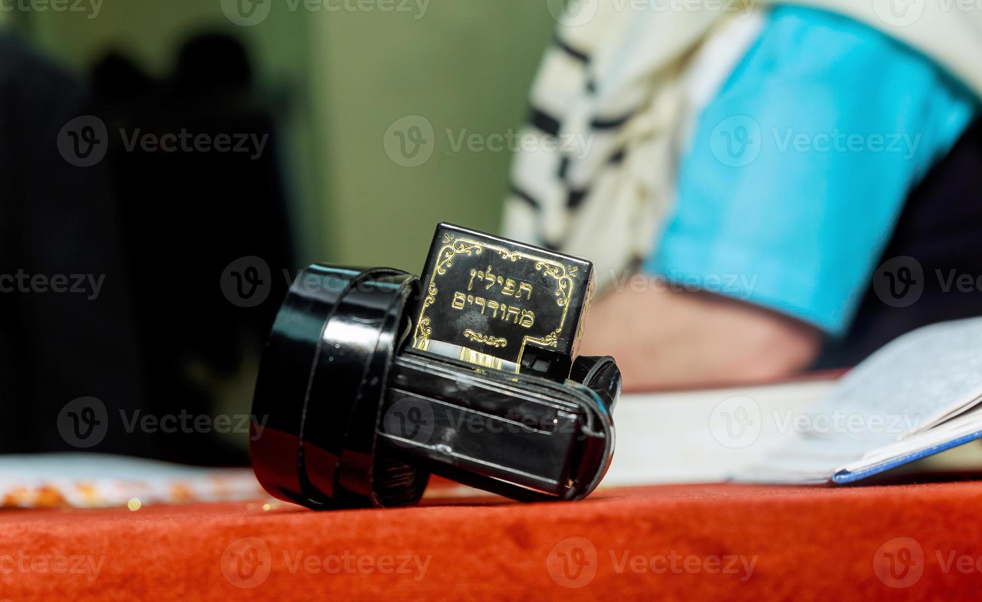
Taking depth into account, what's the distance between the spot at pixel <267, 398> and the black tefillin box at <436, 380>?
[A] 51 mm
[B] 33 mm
[A]
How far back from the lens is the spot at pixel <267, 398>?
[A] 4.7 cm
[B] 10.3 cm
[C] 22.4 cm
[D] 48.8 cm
[C]
